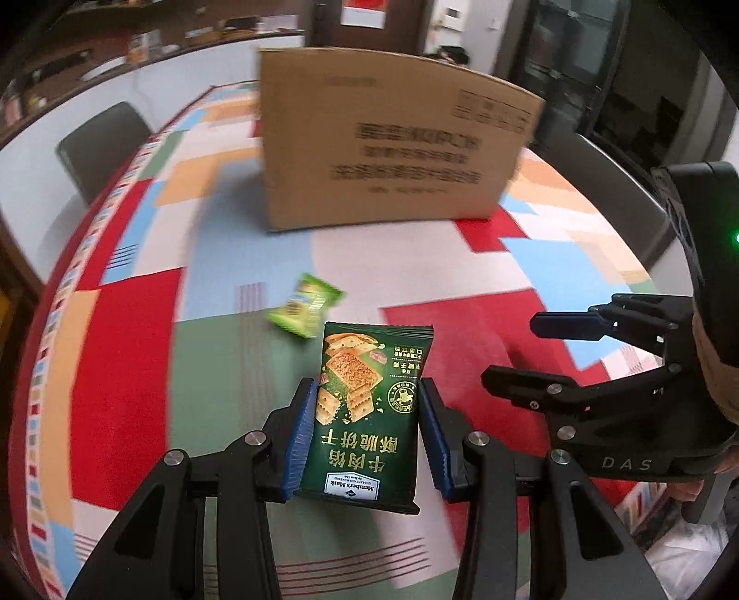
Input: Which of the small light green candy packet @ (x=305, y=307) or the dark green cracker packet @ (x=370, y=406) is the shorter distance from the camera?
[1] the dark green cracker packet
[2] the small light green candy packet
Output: 1
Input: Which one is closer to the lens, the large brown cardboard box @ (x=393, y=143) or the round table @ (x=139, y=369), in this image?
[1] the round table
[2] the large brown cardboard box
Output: 1
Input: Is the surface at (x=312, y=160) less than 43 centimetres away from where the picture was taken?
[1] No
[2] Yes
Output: 2
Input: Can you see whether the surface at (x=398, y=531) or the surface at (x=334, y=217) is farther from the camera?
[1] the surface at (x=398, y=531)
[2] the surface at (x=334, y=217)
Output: 2
